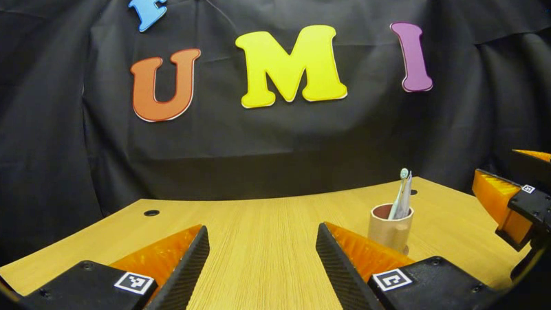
whether the wooden desktop at (259, 258) is farther from the viewer than the point at (218, 56)
Reply YES or NO. -> NO
Depth reading at the point at (210, 201)? Answer in cm. -> 69.3 cm from the camera.
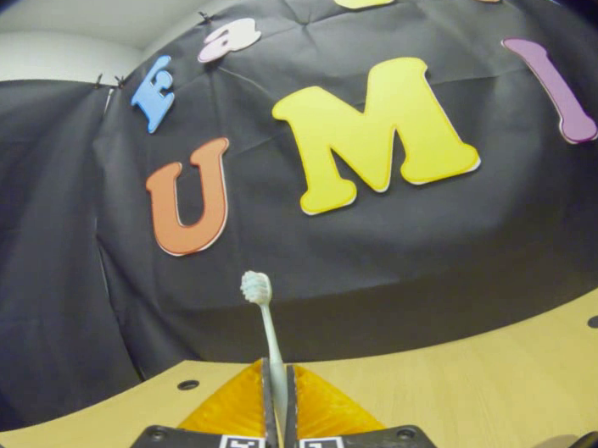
whether the point at (223, 429) is farther from the viewer than the point at (144, 116)
Reply YES or NO. -> NO
Depth reading at the point at (120, 275)? Answer in cm. -> 77.5 cm from the camera.
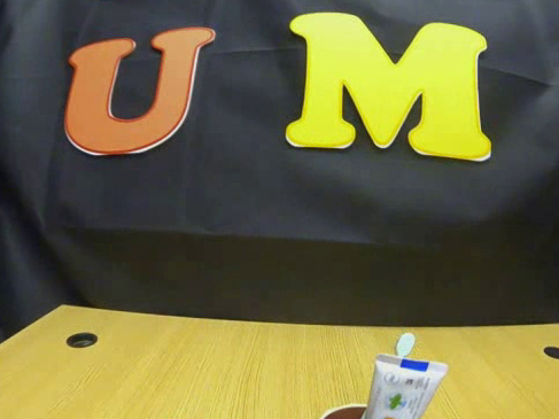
whether the wood-grain tabletop at (250, 397) is farther from the viewer than the point at (536, 200)
Reply YES or NO. -> NO
Depth reading at the point at (242, 26)? Answer in cm. -> 60.6 cm from the camera.
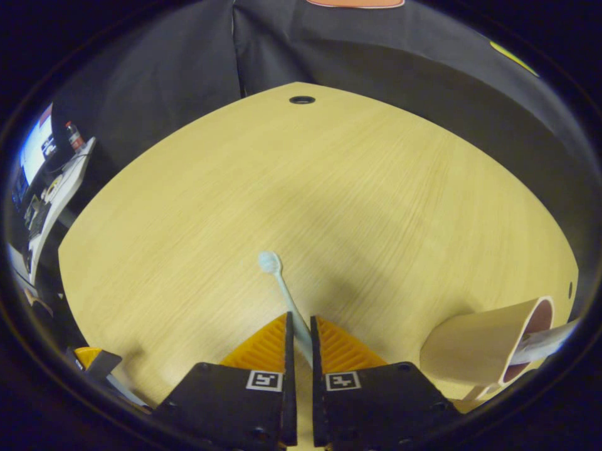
whether the desk at (340, 188) is farther from the viewer than the point at (429, 279)
Reply YES or NO. -> YES
Depth reading at the point at (314, 287)? Answer in cm. -> 19.7 cm from the camera.
